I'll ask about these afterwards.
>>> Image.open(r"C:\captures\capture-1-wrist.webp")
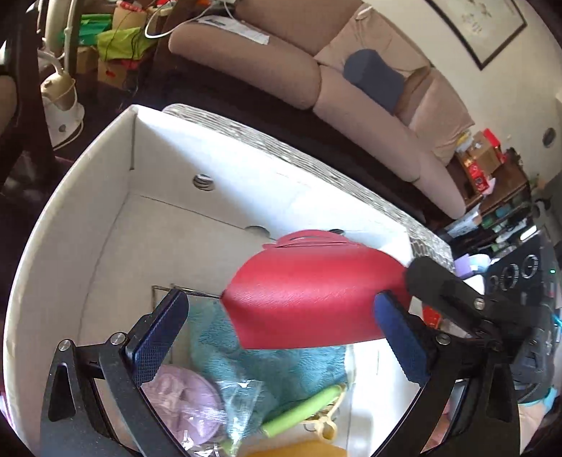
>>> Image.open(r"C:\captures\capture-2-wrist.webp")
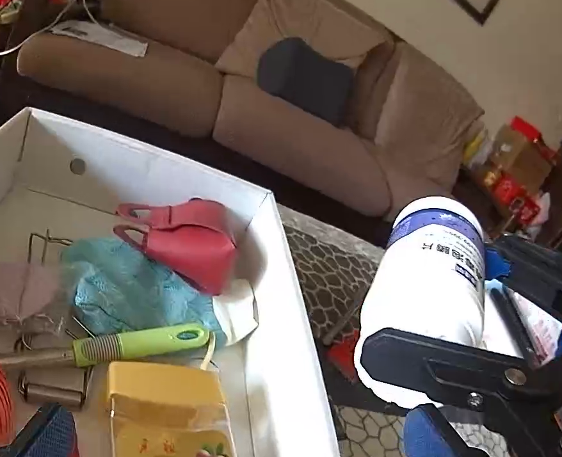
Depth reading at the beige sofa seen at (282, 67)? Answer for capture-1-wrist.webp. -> Around 25.1 in.
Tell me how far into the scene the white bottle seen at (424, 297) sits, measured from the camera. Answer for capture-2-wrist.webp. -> Close to 5.4 in.
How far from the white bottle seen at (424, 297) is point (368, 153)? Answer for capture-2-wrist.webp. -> Just about 53.6 in.
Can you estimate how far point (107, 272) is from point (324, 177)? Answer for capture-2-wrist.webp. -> 37.4 in or so.
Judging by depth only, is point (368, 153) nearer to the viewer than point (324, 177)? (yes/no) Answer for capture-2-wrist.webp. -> No
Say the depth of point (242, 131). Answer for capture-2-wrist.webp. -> Its depth is about 43.6 in.
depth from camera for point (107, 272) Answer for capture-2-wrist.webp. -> 13.1 in, roughly.
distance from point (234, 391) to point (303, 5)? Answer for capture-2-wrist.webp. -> Roughly 58.2 in in a straight line.
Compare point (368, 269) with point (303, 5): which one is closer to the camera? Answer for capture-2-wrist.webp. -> Closer: point (368, 269)
